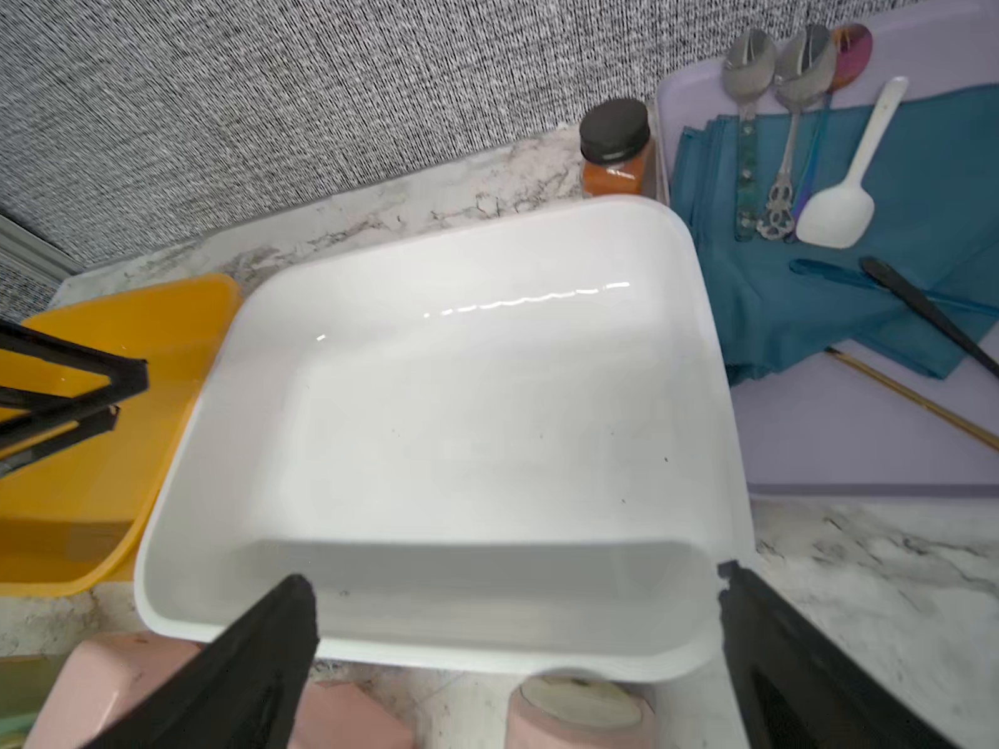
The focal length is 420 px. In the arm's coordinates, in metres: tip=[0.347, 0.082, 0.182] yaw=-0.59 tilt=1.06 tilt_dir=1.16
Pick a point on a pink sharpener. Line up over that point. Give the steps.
Pink sharpener: pixel (580, 714)
Where the gripper would land: (608, 630)
Error right in the image ~ -0.005 m
Error up in the image ~ -0.028 m
Image right, in the arm's axes = (cos(yaw), sin(yaw)) = (cos(-0.59), sin(-0.59)) = (0.831, -0.556)
Image up, in the arm's axes = (-sin(yaw), cos(yaw)) = (0.556, 0.831)
Move = error right * image right + error up * image up = -0.005 * (0.831, -0.556) + (-0.028) * (0.556, 0.831) = (-0.020, -0.020) m
Goal = tip + move = (0.347, 0.082) + (-0.020, -0.020) = (0.327, 0.062) m
Distance to move = sqrt((-0.020)**2 + (-0.020)**2) = 0.028 m
Lined up before the move (within 0.02 m)? 0.028 >= 0.02, so no
